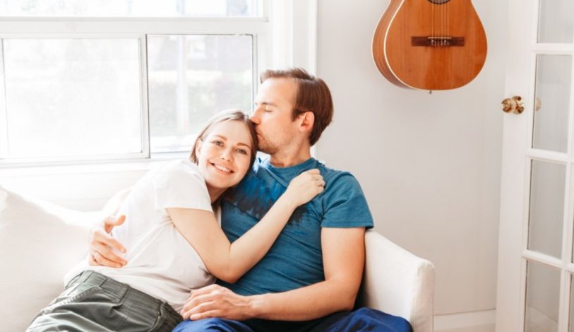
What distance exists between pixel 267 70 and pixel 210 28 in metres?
0.56

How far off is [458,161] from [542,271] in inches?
23.3

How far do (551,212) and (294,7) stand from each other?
117cm

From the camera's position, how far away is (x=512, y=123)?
7.86ft

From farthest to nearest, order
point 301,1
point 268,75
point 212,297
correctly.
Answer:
point 301,1 > point 268,75 > point 212,297

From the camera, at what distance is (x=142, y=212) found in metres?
1.84

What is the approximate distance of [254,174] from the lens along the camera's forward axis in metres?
2.04

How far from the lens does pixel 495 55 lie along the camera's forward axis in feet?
8.98

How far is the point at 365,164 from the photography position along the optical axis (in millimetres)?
2642

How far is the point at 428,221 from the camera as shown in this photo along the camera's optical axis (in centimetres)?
276

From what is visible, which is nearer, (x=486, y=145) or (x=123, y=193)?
(x=123, y=193)

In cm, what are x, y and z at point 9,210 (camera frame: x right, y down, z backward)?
(-79, 13, -191)

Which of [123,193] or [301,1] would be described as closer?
[123,193]

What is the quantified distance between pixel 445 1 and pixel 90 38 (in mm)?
1294

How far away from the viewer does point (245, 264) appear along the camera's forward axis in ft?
5.95

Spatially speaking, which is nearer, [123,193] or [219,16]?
[123,193]

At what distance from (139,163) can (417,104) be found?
3.66ft

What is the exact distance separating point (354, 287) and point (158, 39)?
1.27 m

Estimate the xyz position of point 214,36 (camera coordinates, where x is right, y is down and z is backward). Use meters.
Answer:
(-0.28, -0.50, -2.60)

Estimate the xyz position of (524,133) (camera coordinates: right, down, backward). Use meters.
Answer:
(0.83, -0.11, -2.34)

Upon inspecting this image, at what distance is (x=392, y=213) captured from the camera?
8.90 feet

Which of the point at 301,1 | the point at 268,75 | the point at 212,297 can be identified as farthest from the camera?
the point at 301,1

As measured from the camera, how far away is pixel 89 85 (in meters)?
2.51
